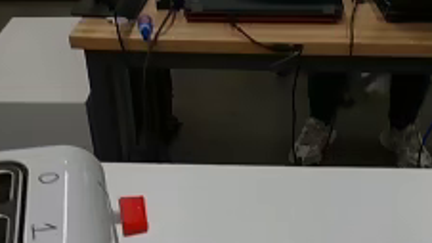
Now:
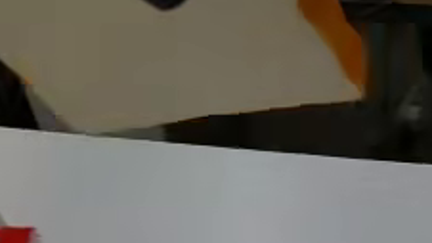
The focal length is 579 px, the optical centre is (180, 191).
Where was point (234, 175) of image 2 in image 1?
[225, 184]
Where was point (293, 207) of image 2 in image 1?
[276, 204]
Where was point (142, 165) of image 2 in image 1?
[148, 182]
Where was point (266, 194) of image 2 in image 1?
[253, 196]
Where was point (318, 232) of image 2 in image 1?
[299, 220]
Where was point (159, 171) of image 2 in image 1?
[164, 185]
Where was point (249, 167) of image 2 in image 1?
[235, 178]
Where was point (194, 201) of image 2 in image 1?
[198, 206]
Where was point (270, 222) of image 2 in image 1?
[262, 216]
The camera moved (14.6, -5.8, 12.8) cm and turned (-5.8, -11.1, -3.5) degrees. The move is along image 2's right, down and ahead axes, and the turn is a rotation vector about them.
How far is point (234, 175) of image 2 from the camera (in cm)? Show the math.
Same point in image 1: (225, 184)
Lens distortion: small
Corrected for the turn = (225, 184) rotated by (5.8, 11.1, 3.5) degrees = (344, 130)
Parallax in x = 344 - 234 = 110 px
Pixels from centre = 344 - 180 = 164 px
Depth = (focal length · move right - pixels from centre · move ahead) / parallax = (579 · 14.6 - 164 · 12.8) / 110 = (8453.4 - 2099.2) / 110 = 6354.2 / 110 = 57.8 cm
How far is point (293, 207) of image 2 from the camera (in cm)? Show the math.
Same point in image 1: (276, 204)
Lens distortion: small
Corrected for the turn = (276, 204) rotated by (5.8, 11.1, 3.5) degrees = (398, 154)
Parallax in x = 398 - 293 = 105 px
Pixels from centre = 398 - 180 = 218 px
Depth = (focal length · move right - pixels from centre · move ahead) / parallax = (579 · 14.6 - 218 · 12.8) / 105 = (8453.4 - 2790.4) / 105 = 5663 / 105 = 53.9 cm
